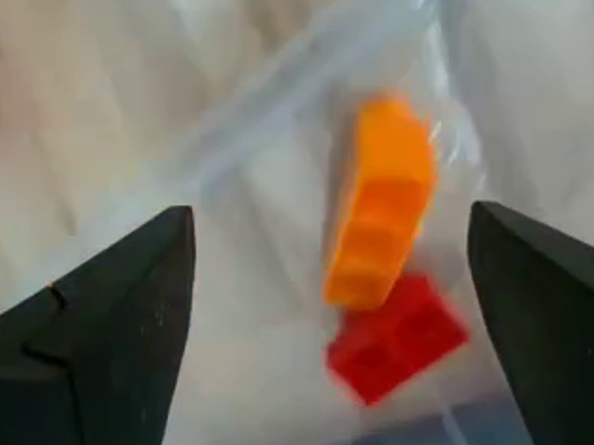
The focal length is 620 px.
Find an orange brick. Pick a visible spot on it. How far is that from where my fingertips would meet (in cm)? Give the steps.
Where the fingertips would meet: at (348, 238), depth ~ 10.9 cm
Orange brick: at (393, 176), depth ~ 24.2 cm
Forward = object depth - fingertip depth = 24.2 - 10.9 = 13.3 cm
Right of the fingertips ~ 3.0 cm
Down from the fingertips ~ -0.2 cm
Straight-line distance = sqrt(forward**2 + right**2 + down**2) = sqrt(13.3**2 + 3.0**2 + (-0.2)**2) = 13.6 cm
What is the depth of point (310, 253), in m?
0.318
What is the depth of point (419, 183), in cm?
24.2
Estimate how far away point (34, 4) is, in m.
0.289
